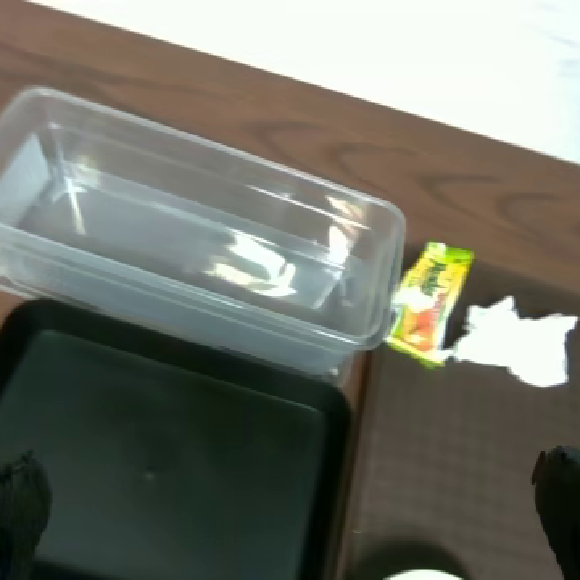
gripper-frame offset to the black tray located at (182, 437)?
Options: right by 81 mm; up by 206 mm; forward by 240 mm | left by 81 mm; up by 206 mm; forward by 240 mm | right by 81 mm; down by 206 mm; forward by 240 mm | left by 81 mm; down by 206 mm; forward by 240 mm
left by 81 mm; down by 206 mm; forward by 240 mm
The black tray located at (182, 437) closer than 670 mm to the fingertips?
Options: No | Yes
Yes
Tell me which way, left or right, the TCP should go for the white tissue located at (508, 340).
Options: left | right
right
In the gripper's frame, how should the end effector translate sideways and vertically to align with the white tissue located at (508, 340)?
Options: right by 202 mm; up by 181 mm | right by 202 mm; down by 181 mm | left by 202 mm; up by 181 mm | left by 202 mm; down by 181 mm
right by 202 mm; down by 181 mm
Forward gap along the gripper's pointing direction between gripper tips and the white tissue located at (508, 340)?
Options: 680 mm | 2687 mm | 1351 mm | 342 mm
342 mm
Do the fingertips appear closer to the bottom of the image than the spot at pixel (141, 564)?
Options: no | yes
no
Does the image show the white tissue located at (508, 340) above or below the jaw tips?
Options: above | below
above
